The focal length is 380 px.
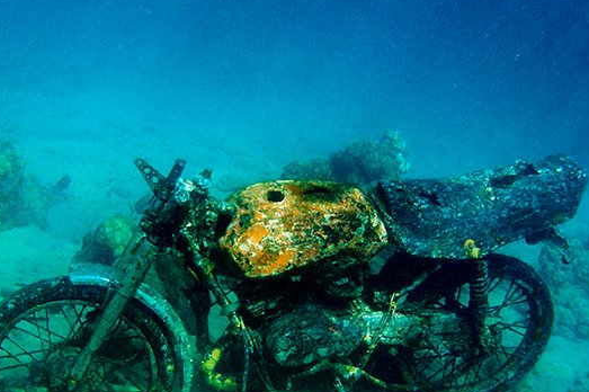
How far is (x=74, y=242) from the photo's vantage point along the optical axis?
9.67 meters

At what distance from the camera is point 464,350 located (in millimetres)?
3818

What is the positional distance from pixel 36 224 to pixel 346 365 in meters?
11.0

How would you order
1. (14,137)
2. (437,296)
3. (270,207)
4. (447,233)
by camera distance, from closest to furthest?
(270,207) < (447,233) < (437,296) < (14,137)

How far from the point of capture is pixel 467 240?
3451 mm

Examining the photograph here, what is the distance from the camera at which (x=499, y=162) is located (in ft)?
106

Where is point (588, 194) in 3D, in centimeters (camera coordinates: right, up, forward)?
(2057, 0, 2709)

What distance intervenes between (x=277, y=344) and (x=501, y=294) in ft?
25.7

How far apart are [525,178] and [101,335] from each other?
4.13 meters

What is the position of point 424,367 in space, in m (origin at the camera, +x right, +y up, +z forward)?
(1.39, -1.86, 3.96)

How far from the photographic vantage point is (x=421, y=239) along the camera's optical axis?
3326 millimetres

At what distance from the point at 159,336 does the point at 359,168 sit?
9.78 m

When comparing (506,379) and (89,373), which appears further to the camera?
(506,379)

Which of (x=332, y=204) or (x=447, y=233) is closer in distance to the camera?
(x=332, y=204)

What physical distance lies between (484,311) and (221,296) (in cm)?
277

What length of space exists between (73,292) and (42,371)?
30.4 inches

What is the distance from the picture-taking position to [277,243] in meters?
2.44

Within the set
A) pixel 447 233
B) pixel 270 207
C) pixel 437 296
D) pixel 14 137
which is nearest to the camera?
pixel 270 207

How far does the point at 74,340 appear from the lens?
2.87m

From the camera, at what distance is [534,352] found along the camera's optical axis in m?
4.21

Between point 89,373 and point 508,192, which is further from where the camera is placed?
point 508,192

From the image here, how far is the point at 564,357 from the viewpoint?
8.17 m

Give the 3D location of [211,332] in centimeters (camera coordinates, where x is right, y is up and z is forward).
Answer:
(-117, -192, 513)
